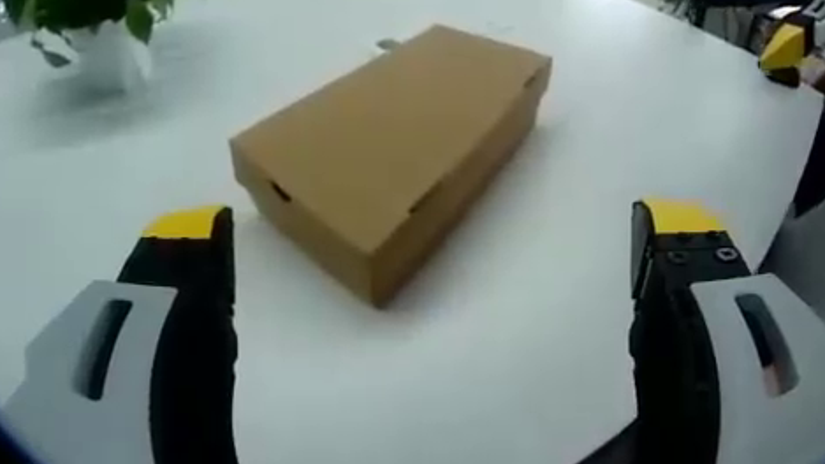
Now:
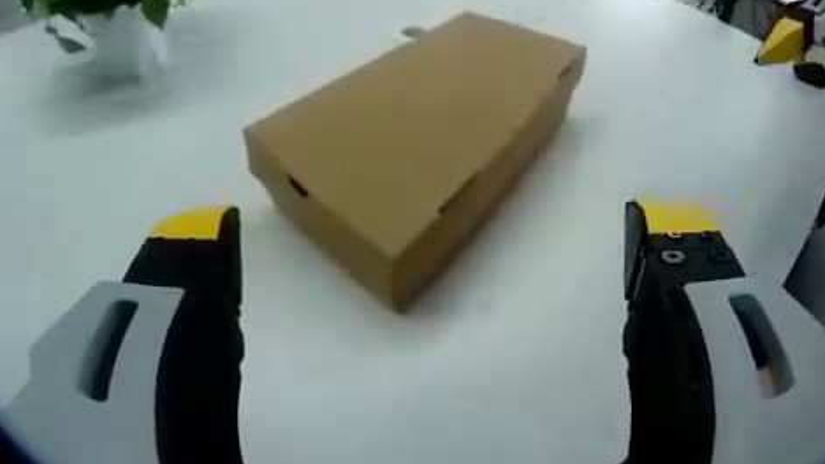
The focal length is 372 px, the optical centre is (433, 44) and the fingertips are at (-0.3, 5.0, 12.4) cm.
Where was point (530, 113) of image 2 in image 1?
[496, 121]
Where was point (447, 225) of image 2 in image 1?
[417, 227]
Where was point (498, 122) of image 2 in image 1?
[465, 130]
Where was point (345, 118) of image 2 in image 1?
[323, 128]
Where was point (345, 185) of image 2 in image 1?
[324, 191]
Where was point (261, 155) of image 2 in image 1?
[245, 164]
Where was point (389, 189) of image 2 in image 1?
[364, 193]
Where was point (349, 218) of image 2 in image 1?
[328, 222]
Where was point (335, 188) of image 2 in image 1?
[315, 194]
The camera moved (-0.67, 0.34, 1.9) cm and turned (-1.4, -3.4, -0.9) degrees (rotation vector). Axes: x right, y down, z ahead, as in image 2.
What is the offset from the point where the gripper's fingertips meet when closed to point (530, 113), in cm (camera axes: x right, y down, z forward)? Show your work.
Same point in image 1: (496, 121)
Lens distortion: too large to triangulate
Depth ≈ 27.4 cm
Right of the camera ≈ 7.4 cm
Down from the camera ≈ 5.2 cm
Offset = (right, down, depth) - fingertips = (7.4, 5.2, 27.4) - (-0.3, 5.0, 12.4) = (7.7, 0.2, 15.0) cm
Would the fingertips close on that exact spot? no
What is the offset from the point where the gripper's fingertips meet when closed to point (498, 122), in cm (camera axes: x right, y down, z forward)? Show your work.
Same point in image 1: (465, 130)
Lens distortion: too large to triangulate
Depth ≈ 26.3 cm
Right of the camera = (x - centre x) · depth / focal length = (498 - 433) · 26.3 / 372 = 4.6 cm
Down from the camera = (y - centre y) · depth / focal length = (122 - 44) · 26.3 / 372 = 5.5 cm
Offset = (right, down, depth) - fingertips = (4.6, 5.5, 26.3) - (-0.3, 5.0, 12.4) = (4.9, 0.5, 13.9) cm
Would the fingertips close on that exact spot? no
